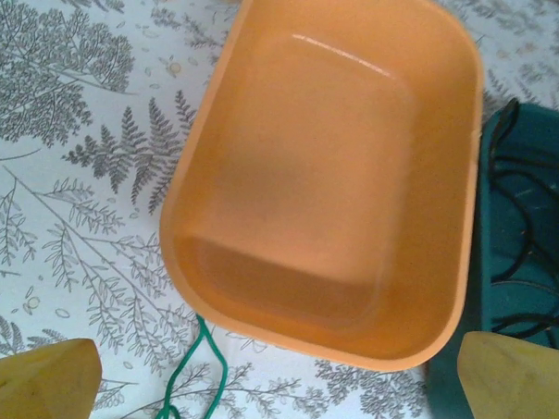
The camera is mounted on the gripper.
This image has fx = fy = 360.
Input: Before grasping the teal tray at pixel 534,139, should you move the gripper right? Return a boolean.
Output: true
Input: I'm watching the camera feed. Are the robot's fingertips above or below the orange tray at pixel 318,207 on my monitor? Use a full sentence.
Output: In the image, the robot's fingertips are below the orange tray at pixel 318,207.
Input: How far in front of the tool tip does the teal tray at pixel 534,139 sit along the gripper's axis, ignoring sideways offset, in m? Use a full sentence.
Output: The approach-axis offset between the TCP and the teal tray at pixel 534,139 is 0.200 m.
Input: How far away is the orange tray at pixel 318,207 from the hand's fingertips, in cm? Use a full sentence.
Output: Right now, the orange tray at pixel 318,207 is 16.8 cm from the gripper tips.
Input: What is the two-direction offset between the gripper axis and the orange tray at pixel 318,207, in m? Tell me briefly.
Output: Shift 0.031 m right and 0.029 m down.
